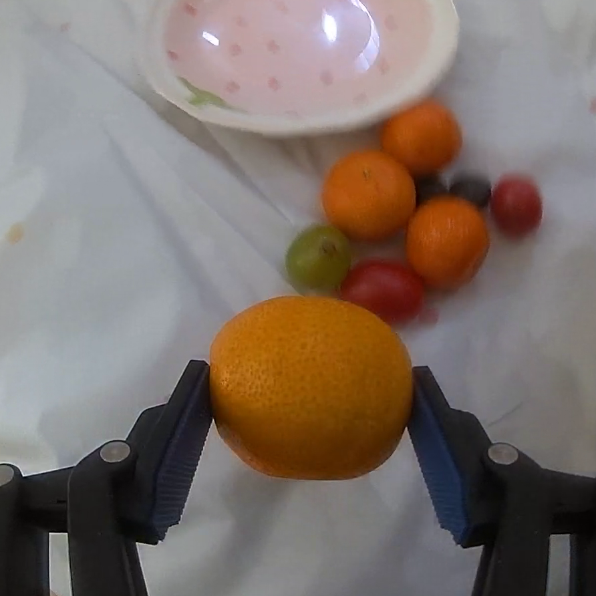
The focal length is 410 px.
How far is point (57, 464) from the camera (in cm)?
18.0
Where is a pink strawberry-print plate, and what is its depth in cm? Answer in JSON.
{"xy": [292, 29], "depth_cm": 26.7}
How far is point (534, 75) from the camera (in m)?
0.249
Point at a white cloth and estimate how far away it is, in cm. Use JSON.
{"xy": [65, 240], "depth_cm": 21.4}
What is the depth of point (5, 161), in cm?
22.3
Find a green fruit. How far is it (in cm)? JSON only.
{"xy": [318, 258], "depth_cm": 19.6}
